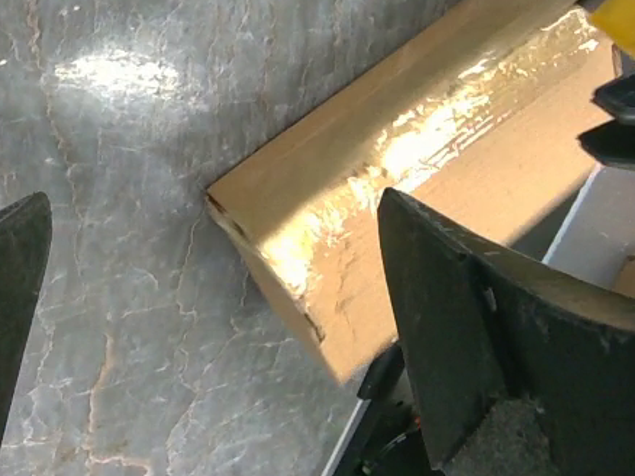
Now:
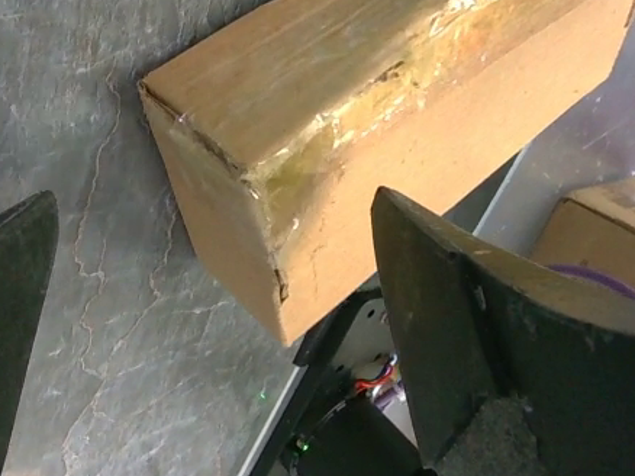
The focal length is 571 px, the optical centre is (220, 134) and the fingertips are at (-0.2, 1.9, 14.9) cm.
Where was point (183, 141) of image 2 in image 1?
[227, 228]
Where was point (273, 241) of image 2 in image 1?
[294, 293]
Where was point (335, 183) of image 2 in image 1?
[344, 250]
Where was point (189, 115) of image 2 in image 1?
[229, 211]
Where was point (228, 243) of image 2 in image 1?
[276, 293]
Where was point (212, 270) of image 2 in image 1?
[278, 313]
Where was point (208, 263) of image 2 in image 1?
[274, 307]
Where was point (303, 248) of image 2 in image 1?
[329, 299]
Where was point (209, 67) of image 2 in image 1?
[248, 177]
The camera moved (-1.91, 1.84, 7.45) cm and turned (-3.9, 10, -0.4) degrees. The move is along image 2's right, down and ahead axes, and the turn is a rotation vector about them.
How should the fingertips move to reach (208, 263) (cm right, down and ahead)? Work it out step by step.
Match in image 1: (274, 307)
Lens distortion: small
Without the rotation = (274, 307) rotated by (3.9, -10, 0.4) degrees = (173, 265)
Disparity in x = 173 - 208 = -35 px
Pixels from centre = 173 - 220 = -47 px
Depth = (focal length * move right - pixels from centre * move ahead) / disparity = (571 * (-1.91) - (-47) * 7.45) / (-35) = (-1090.61 - (-350.15)) / (-35) = -740.46 / (-35) = 21.2 cm
Right of the camera = (x - centre x) * depth / focal length = (208 - 220) * 21.2 / 571 = -0.4 cm
Down from the camera = (y - centre y) * depth / focal length = (263 - 134) * 21.2 / 571 = 4.8 cm
From the fingertips = (right, down, depth) - fingertips = (-0.4, 4.8, 21.2) - (-0.2, 1.9, 14.9) = (-0.2, 2.9, 6.3) cm
Would the fingertips close on that exact spot? no
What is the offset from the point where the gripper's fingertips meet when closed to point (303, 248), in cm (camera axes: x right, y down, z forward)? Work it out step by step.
Match in image 1: (329, 299)
Lens distortion: small
Without the rotation = (329, 299) rotated by (3.9, -10, 0.4) degrees = (226, 255)
Disparity in x = 226 - 303 = -77 px
Pixels from centre = 226 - 220 = 6 px
Depth = (focal length * move right - pixels from centre * move ahead) / disparity = (571 * (-1.91) - 6 * 7.45) / (-77) = (-1090.61 - 44.7) / (-77) = -1135.31 / (-77) = 14.7 cm
Right of the camera = (x - centre x) * depth / focal length = (303 - 220) * 14.7 / 571 = 2.1 cm
Down from the camera = (y - centre y) * depth / focal length = (248 - 134) * 14.7 / 571 = 2.9 cm
From the fingertips = (right, down, depth) - fingertips = (2.1, 2.9, 14.7) - (-0.2, 1.9, 14.9) = (2.3, 1.0, -0.2) cm
Would the fingertips close on that exact spot? maybe
